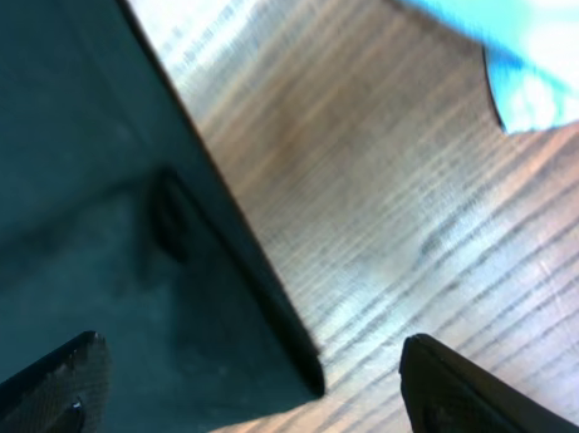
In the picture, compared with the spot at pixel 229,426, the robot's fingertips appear higher.
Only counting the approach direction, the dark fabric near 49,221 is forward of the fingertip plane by 66 mm.
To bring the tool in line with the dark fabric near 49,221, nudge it left.
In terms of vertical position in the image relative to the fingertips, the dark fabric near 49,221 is further up.
